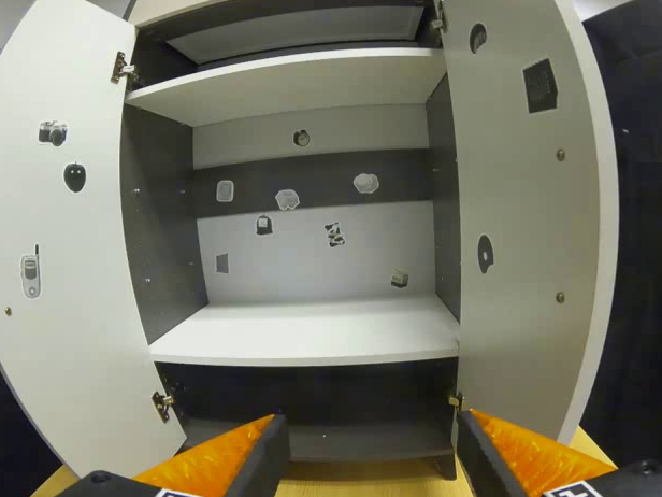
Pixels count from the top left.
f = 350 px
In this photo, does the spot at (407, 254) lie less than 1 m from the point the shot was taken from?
yep

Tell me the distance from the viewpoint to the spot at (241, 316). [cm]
62.4 cm

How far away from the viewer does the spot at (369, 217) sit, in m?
0.661 m

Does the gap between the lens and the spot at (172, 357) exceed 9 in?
yep

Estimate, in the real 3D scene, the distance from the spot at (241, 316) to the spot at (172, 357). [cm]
18.2 cm

